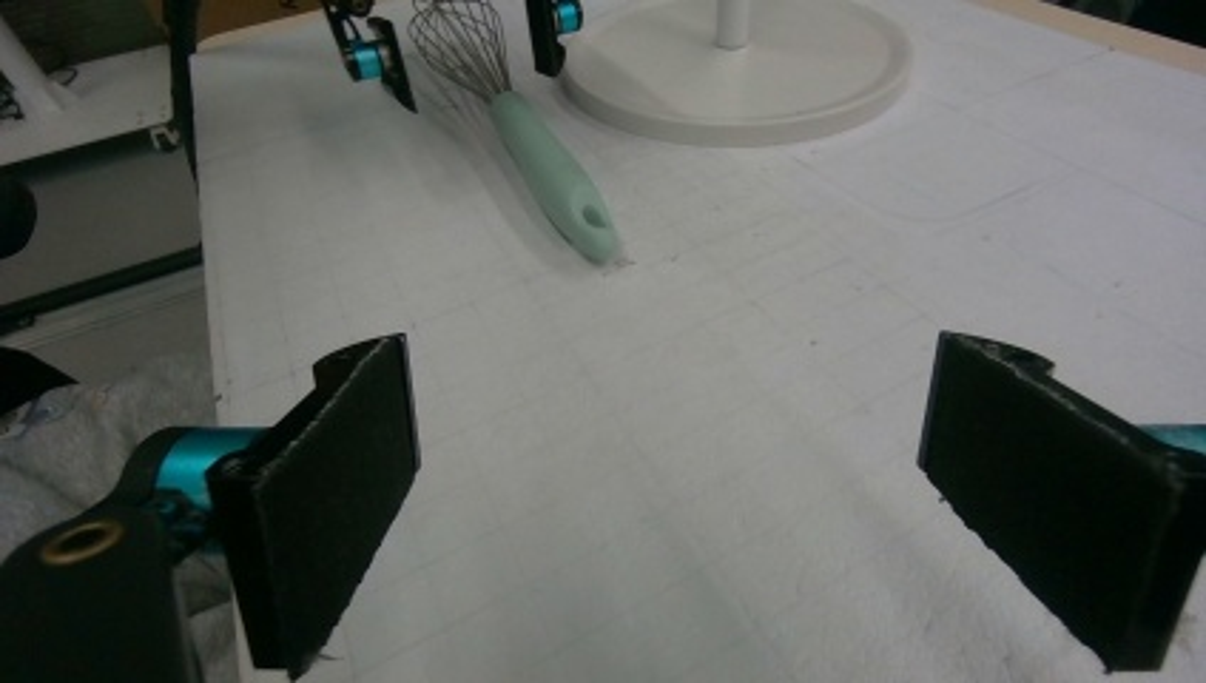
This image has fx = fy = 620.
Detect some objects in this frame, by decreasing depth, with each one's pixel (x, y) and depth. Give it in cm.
1. green handled whisk: [462, 41], 44.0 cm
2. white round stand: [686, 72], 36.0 cm

